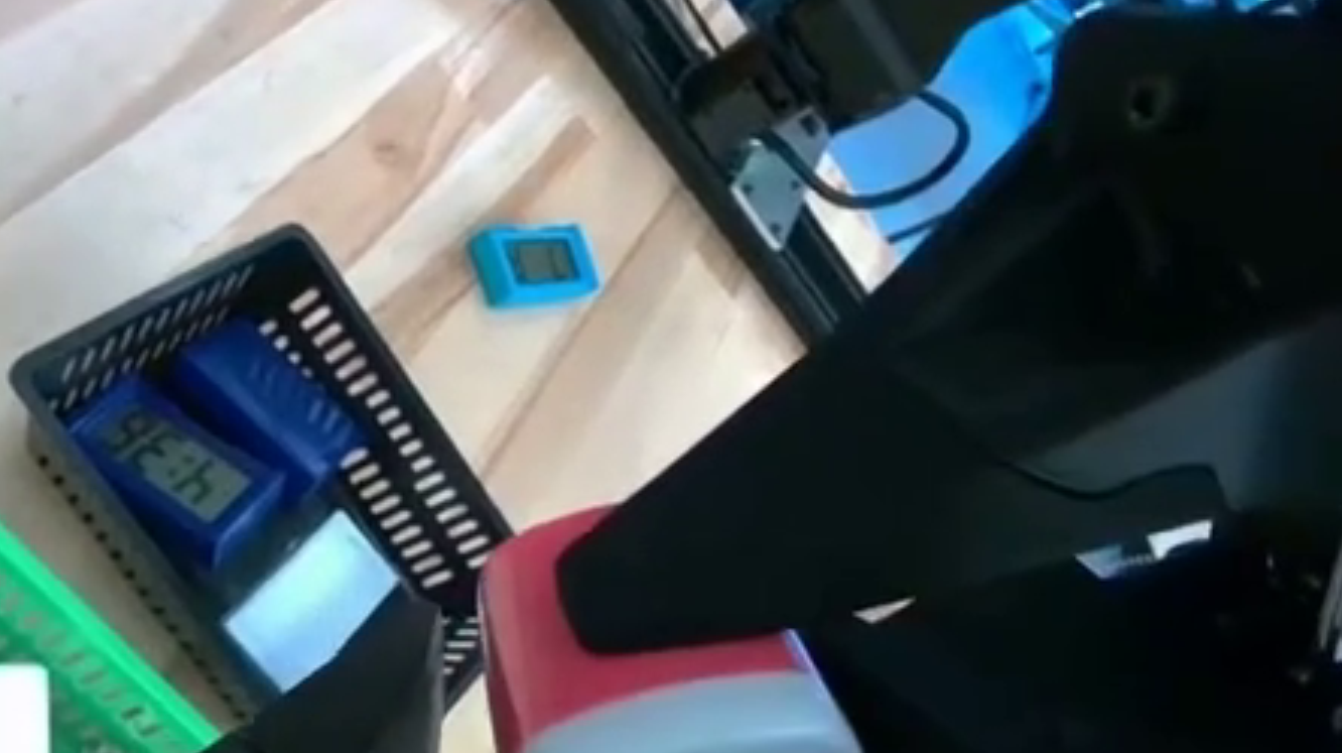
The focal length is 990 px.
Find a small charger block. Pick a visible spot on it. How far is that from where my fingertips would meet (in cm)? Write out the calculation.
Where the fingertips would meet: pixel (635, 657), depth ≈ 10.9 cm
Small charger block: pixel (533, 264), depth ≈ 46.0 cm
Forward = object depth - fingertip depth = 46.0 - 10.9 = 35.1 cm
Right of the fingertips ≈ -1.4 cm
Down from the fingertips ≈ -12.3 cm
Total distance = √(forward² + right² + down²) = √(35.1² + (-1.4)² + (-12.3)²) = 37.2 cm
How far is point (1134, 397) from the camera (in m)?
0.072
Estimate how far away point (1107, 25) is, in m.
0.091
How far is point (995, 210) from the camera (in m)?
0.094
